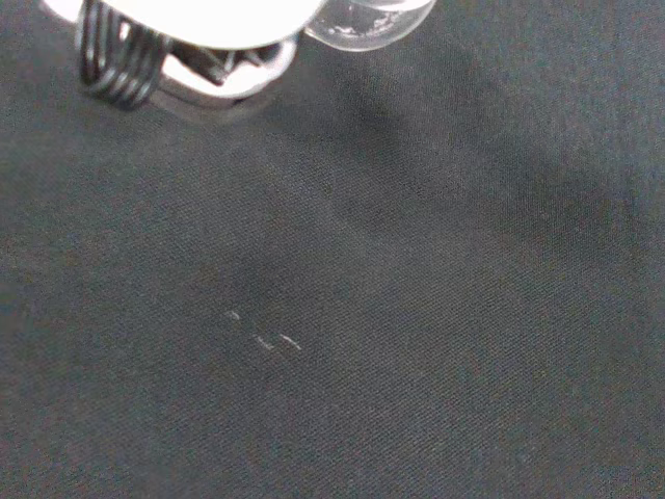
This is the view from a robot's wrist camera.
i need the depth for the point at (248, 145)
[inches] Its depth is about 6.7 inches.
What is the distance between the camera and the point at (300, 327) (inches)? Roughly 6.1 inches.
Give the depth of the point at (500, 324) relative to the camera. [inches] 6.7 inches from the camera.
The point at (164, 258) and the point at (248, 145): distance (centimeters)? Just about 3.9 centimeters.
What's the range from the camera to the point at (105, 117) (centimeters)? It's roughly 16.1 centimeters from the lens.
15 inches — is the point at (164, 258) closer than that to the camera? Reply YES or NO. YES
